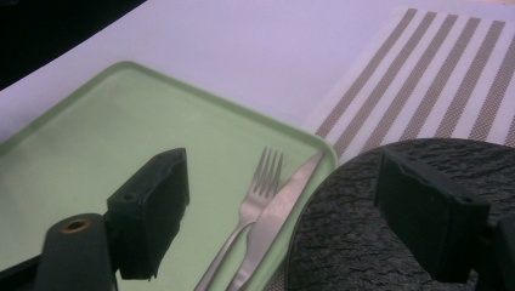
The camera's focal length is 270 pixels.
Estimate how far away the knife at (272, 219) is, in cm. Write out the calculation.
Real size: about 1.8 cm
Edges: (263, 213), (282, 225)
Size in the image = sqrt((282 - 263)^2 + (225 - 213)^2) = 22 px
Depth = focal length * real size / size in the image = 270 * 1.8 / 22 = 22.1 cm
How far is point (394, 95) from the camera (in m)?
0.26
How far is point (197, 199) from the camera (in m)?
0.24
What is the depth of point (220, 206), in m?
0.23
